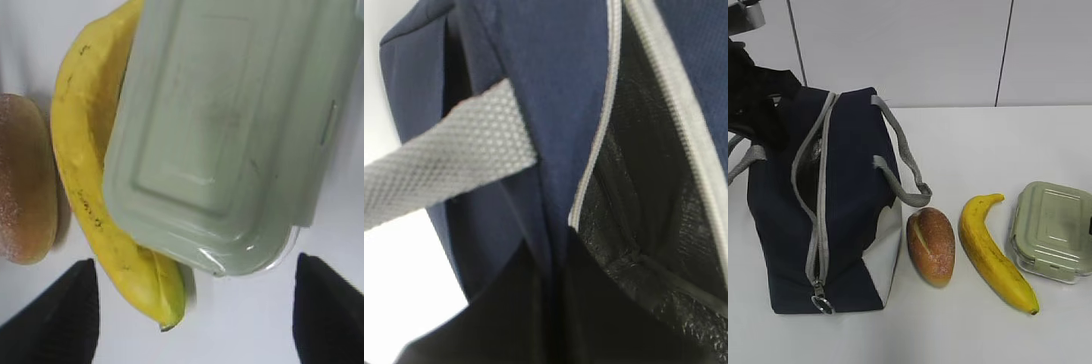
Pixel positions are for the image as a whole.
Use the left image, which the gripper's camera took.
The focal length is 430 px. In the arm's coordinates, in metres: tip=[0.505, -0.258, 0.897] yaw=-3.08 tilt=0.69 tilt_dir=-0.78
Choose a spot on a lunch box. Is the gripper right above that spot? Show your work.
Lunch box: at (228, 132)
Where the gripper would land: (262, 268)
Error right in the picture ≈ -0.013 m
Error up in the picture ≈ 0.055 m
Picture right, in the arm's axes = (cos(yaw), sin(yaw)) = (cos(-3.08), sin(-3.08)) = (-0.998, -0.062)
Picture up, in the arm's axes = (-sin(yaw), cos(yaw)) = (0.062, -0.998)
Move = error right × picture right + error up × picture up = -0.013 × (-0.998, -0.062) + 0.055 × (0.062, -0.998) = (0.016, -0.054) m
Target = tip + move = (0.505, -0.258) + (0.016, -0.054) = (0.521, -0.312) m
Distance to move = √(0.016² + (-0.054)²) = 0.056 m
Lined up (within 0.02 m)? 0.056 ≥ 0.02, so no
